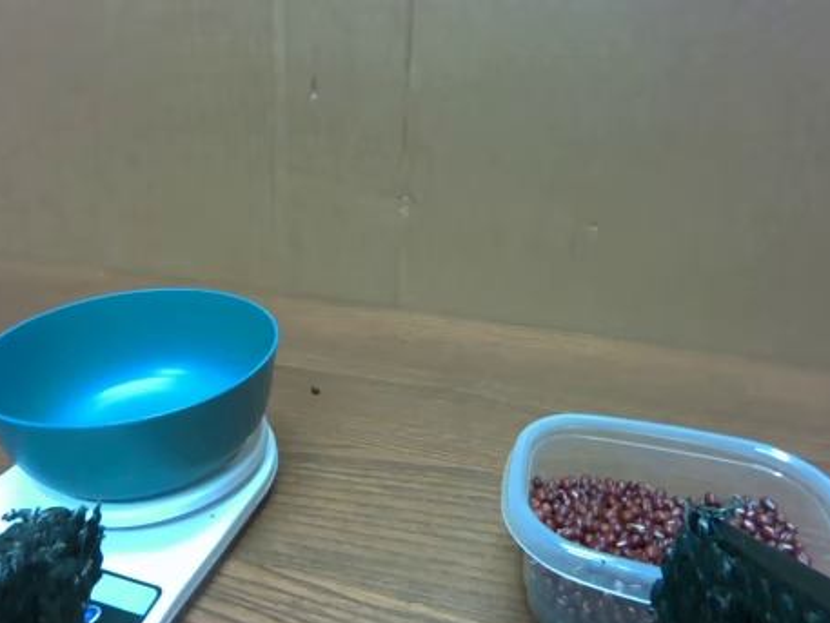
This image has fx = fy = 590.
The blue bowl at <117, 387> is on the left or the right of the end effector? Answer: Left
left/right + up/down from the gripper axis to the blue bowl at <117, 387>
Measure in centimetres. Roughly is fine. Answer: Left 19 cm and down 13 cm
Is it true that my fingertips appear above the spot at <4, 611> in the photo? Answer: Yes
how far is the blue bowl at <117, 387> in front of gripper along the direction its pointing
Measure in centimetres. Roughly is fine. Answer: 27 cm
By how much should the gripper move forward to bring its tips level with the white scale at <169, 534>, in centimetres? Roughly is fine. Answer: 16 cm
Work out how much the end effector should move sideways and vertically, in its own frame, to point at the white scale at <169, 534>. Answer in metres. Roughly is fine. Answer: Left 0.12 m and down 0.16 m
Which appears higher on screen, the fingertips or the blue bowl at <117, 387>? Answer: The blue bowl at <117, 387>
